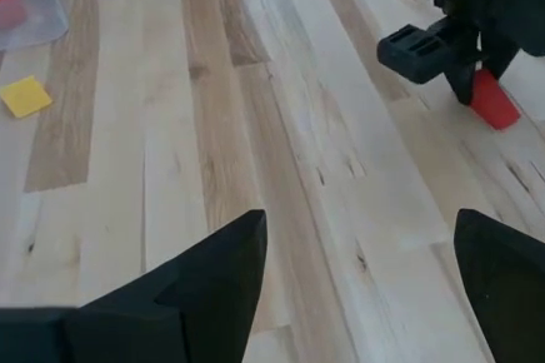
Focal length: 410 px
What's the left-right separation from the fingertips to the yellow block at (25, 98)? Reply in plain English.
The lateral offset of the yellow block at (25, 98) from the gripper fingertips is 27.9 centimetres to the left.
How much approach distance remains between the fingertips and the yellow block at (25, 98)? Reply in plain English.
The gripper's remaining advance to be level with the yellow block at (25, 98) is 26.1 centimetres.
